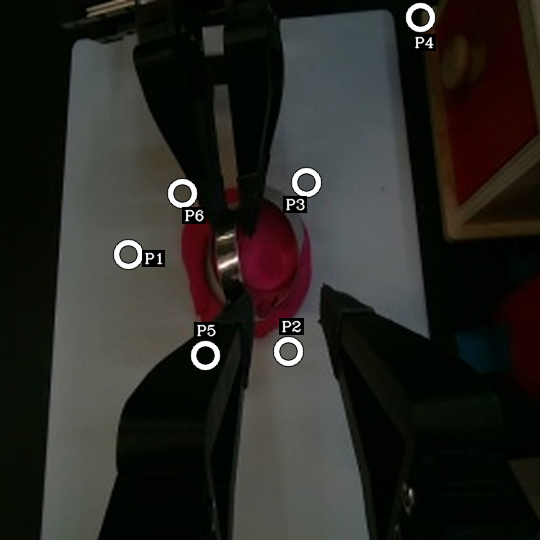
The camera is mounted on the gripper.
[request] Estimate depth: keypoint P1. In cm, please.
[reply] 24.3
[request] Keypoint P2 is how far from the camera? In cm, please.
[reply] 22.5
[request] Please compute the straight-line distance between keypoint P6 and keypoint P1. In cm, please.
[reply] 5.3
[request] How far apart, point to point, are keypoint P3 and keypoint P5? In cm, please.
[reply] 17.3
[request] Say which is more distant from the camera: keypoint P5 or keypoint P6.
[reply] keypoint P6
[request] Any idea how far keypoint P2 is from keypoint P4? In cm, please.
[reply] 22.4
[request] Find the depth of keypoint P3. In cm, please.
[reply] 24.5
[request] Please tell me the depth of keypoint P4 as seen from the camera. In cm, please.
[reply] 26.1
